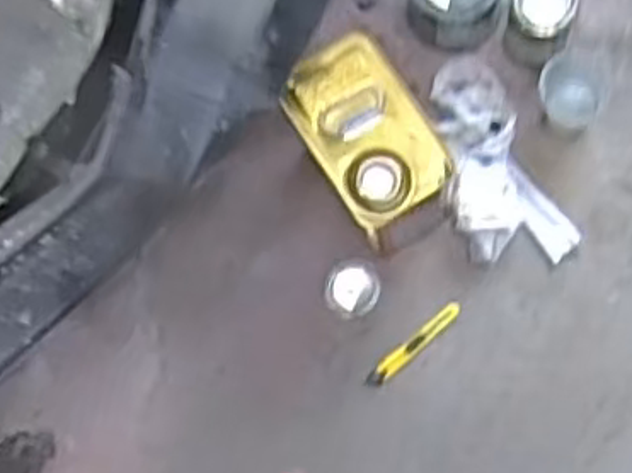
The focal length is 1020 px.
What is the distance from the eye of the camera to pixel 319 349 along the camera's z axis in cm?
109.9

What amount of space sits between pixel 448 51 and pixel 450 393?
363 millimetres

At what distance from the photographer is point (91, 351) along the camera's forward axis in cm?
111.5

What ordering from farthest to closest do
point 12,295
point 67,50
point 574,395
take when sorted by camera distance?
point 574,395 → point 67,50 → point 12,295

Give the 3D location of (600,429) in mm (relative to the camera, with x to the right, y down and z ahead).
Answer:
(301, 205, 1054)

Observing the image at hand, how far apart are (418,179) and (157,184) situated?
302 millimetres

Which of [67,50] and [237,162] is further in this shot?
[237,162]

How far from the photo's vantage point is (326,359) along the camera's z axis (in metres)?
1.097

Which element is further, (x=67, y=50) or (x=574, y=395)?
(x=574, y=395)

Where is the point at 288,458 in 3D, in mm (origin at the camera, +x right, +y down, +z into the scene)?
(-29, 237, 1090)

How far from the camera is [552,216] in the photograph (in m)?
1.066

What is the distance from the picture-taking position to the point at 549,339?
3.475ft

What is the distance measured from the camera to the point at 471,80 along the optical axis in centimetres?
107.1

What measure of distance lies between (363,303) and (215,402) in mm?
190

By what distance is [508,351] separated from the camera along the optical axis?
1.061 metres

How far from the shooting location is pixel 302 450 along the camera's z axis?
1.089m

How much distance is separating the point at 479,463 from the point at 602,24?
48.6 centimetres

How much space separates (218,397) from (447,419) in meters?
0.245

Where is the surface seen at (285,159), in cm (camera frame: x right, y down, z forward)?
(-3.2, -8.2, 109.9)

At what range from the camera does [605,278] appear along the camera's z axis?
1057mm

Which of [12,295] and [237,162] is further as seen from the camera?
[237,162]

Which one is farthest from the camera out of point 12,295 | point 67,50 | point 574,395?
point 574,395

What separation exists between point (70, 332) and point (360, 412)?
320mm
